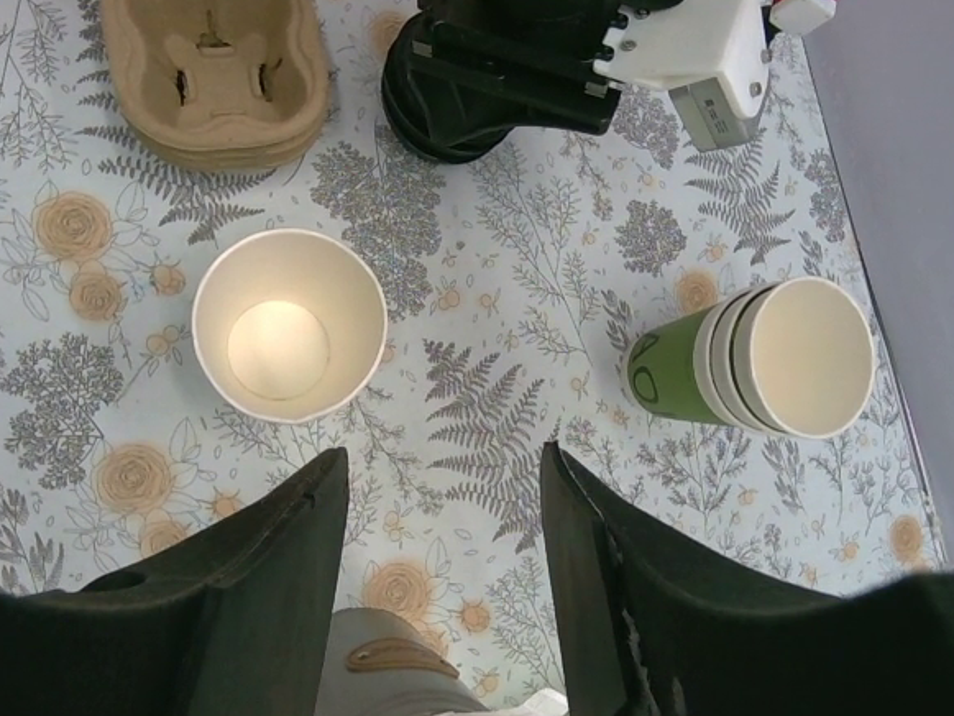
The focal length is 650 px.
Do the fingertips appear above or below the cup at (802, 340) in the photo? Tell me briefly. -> In the photo, the fingertips are below the cup at (802, 340).
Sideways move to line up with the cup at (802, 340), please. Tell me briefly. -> Best guess: 0.191 metres to the right.
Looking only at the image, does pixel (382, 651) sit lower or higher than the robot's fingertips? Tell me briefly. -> Pixel (382, 651) is lower in the image.
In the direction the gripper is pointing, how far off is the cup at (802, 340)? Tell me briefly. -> Approximately 0.159 metres.
